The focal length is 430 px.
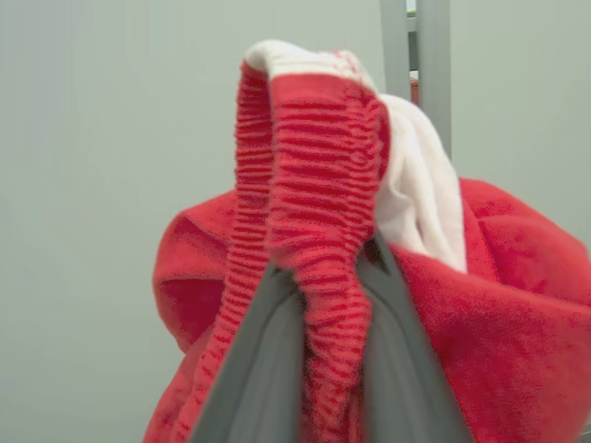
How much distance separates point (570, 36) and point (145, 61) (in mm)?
487

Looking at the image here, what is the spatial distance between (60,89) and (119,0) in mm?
115

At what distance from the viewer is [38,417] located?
592 millimetres

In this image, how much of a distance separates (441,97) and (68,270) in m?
0.493

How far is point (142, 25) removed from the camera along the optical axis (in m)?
0.435

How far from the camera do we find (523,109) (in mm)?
490

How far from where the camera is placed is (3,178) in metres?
0.481

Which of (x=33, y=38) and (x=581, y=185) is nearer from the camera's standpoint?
(x=33, y=38)

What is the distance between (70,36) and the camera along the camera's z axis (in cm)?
43.4

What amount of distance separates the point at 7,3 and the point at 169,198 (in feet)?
0.841

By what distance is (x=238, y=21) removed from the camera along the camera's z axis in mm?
439

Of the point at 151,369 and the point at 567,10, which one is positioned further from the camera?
the point at 151,369

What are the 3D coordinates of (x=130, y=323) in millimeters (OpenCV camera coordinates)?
(-207, 128, 554)

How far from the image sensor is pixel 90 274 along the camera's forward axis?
1.733 ft

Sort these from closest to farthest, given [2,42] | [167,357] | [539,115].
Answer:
1. [2,42]
2. [539,115]
3. [167,357]

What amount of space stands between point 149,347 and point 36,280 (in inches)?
6.34

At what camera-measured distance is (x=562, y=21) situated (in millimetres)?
455

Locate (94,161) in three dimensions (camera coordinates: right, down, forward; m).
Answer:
(-0.225, -0.067, 0.482)

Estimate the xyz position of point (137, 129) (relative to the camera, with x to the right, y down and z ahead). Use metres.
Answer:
(-0.174, -0.102, 0.473)

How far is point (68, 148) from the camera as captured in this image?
47.4cm

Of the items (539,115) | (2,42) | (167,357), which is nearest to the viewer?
(2,42)

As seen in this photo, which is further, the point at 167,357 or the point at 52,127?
the point at 167,357

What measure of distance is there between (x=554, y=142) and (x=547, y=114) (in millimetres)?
38
